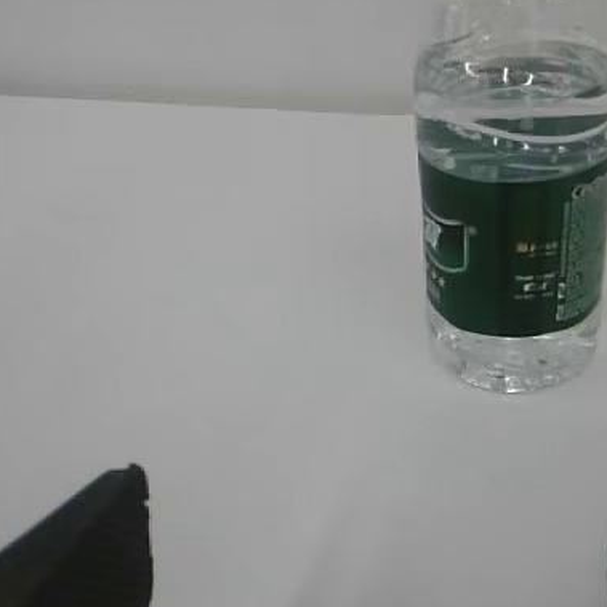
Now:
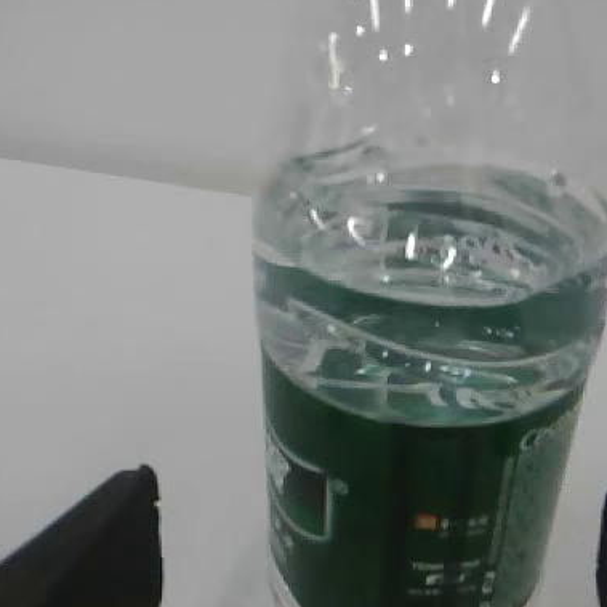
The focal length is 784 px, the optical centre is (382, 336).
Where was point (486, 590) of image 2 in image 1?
[560, 296]
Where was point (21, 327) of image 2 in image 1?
[229, 209]
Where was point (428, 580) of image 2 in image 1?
[525, 288]
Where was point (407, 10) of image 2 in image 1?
out of view
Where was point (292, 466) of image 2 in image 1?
[442, 228]
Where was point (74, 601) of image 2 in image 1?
on the gripper
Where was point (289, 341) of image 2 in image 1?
[437, 145]
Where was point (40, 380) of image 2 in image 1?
[251, 239]
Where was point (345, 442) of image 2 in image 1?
[472, 200]
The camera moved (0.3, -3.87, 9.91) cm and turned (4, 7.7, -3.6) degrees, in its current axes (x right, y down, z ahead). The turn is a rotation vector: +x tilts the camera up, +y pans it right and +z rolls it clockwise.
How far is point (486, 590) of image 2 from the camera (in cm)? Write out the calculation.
In image 1: (560, 296)
Lens distortion: small
Without the rotation = (560, 296) rotated by (-4, -7.7, 3.6) degrees = (452, 359)
Disparity in y = 359 - 590 = -231 px
Pixels from centre = 359 - 336 = 23 px
Depth = (focal length · move down - pixels from centre · move ahead) / disparity = (784 · (-3.87) - 23 · 9.91) / (-231) = (-3034.08 - 227.93) / (-231) = -3262.01 / (-231) = 14.1 cm
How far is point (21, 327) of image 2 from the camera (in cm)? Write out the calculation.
In image 1: (229, 209)
Lens distortion: small
Without the rotation = (229, 209) rotated by (-4, -7.7, 3.6) degrees = (125, 248)
Disparity in x = 125 - 21 = 104 px
Pixels from centre = 125 - 382 = -257 px
Depth = (focal length · move right - pixels from centre · move ahead) / disparity = (784 · 0.3 - (-257) · 9.91) / 104 = (235.2 - (-2546.87)) / 104 = 2782.07 / 104 = 26.8 cm
